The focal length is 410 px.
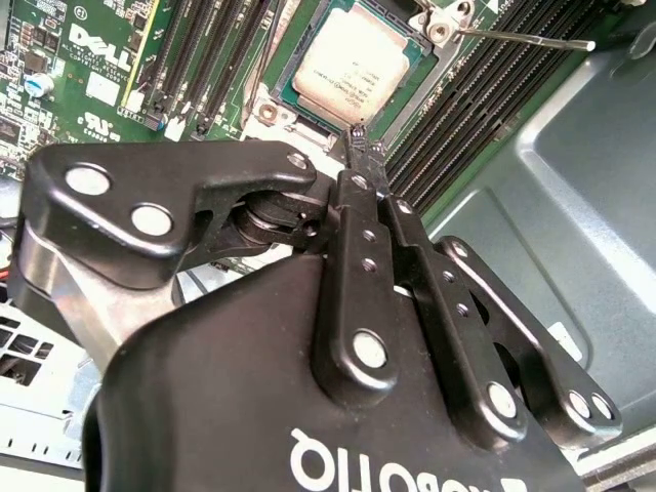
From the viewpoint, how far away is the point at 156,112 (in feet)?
0.598

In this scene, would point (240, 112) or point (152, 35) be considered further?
point (240, 112)

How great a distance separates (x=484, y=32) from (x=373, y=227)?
0.348ft

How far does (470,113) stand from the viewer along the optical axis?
0.199m

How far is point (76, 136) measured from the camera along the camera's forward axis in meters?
0.203

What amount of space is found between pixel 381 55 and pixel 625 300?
13.2cm

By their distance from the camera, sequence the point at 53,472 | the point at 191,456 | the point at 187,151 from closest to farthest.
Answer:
the point at 191,456, the point at 187,151, the point at 53,472

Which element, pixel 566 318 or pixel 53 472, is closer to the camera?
pixel 566 318

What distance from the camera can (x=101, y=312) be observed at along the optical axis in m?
0.067

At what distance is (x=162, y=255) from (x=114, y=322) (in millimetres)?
13

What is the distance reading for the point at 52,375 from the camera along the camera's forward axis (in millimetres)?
217

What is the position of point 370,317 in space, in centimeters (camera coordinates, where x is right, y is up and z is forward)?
(0.8, -1.3, 7.5)

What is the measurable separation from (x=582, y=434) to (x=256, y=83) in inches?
6.89

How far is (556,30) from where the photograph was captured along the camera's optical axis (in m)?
0.176

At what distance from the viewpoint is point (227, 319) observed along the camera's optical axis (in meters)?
0.068

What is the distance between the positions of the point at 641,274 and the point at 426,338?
0.091m

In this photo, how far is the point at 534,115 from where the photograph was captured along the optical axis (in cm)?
20.2

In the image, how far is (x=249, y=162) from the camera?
104 mm

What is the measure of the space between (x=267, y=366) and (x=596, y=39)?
206mm

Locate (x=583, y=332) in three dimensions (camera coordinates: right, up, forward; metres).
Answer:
(0.088, -0.030, 0.137)

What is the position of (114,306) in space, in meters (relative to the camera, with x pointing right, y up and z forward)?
(-0.036, -0.011, 0.069)

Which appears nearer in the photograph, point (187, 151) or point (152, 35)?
point (187, 151)

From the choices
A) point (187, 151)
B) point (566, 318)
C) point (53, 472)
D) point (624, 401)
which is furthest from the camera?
point (53, 472)
